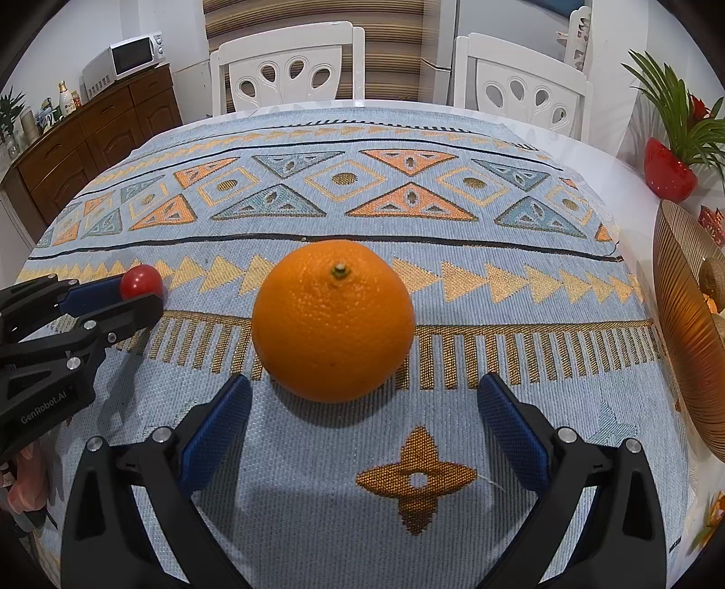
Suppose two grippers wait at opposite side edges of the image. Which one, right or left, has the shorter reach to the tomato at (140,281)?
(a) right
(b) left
(b) left
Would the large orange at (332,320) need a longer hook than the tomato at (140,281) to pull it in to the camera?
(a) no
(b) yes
(a) no
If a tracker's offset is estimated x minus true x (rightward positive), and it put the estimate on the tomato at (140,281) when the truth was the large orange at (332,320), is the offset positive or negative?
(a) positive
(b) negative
(b) negative
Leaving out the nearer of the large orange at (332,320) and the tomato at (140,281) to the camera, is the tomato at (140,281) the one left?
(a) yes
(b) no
(a) yes
